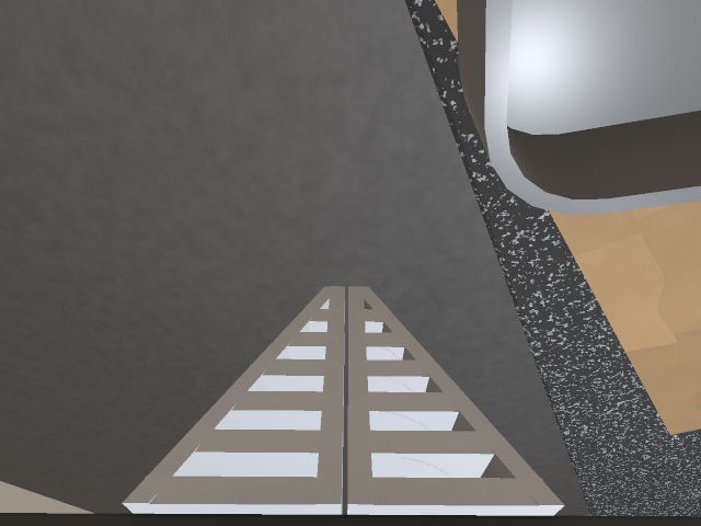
Find the depth of the surface at <365, 25>. Answer: Close to 94.8 centimeters.
What is the range offset of the surface at <233, 295> behind the surface at <31, 186>? Answer: That's about 32.5 centimeters.
Which is farther from the spot the photo was taken from, the surface at <447, 356> or the surface at <209, 70>? Answer: The surface at <447, 356>, by depth.
Does the camera see the surface at <214, 45> from a shorter distance than the surface at <531, 146>? Answer yes or no. Answer: no
